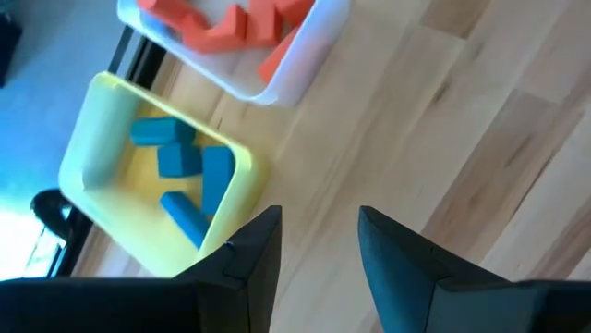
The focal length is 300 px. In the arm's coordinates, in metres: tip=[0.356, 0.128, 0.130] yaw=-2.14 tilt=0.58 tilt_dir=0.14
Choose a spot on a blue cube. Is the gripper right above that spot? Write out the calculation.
Blue cube: at (179, 155)
Where the gripper would land: (379, 206)
Gap right in the image ≈ -0.179 m
Gap up in the image ≈ 0.046 m
Image right, in the arm's axes = (cos(yaw), sin(yaw)) = (cos(-2.14), sin(-2.14)) = (-0.539, -0.842)
Image up, in the arm's axes = (-sin(yaw), cos(yaw)) = (0.842, -0.539)
Move = gap right · image right + gap up · image up = -0.179 · (-0.539, -0.842) + 0.046 · (0.842, -0.539) = (0.135, 0.126) m
New position = tip + move = (0.356, 0.128) + (0.135, 0.126) = (0.491, 0.254) m
Distance to move = √(0.135² + 0.126²) = 0.185 m
Lined up (within 0.02 m)? 0.185 ≥ 0.02, so no
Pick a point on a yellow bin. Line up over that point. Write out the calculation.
Yellow bin: at (112, 184)
Where the gripper would land: (379, 206)
Gap right in the image ≈ -0.294 m
Gap up in the image ≈ 0.021 m
Image right, in the arm's axes = (cos(yaw), sin(yaw)) = (cos(-2.14), sin(-2.14)) = (-0.539, -0.842)
Image up, in the arm's axes = (-sin(yaw), cos(yaw)) = (0.842, -0.539)
Move = gap right · image right + gap up · image up = -0.294 · (-0.539, -0.842) + 0.021 · (0.842, -0.539) = (0.176, 0.236) m
New position = tip + move = (0.356, 0.128) + (0.176, 0.236) = (0.532, 0.364) m
Distance to move = √(0.176² + 0.236²) = 0.294 m
Lined up before moving (within 0.02 m)? 0.294 ≥ 0.02, so no
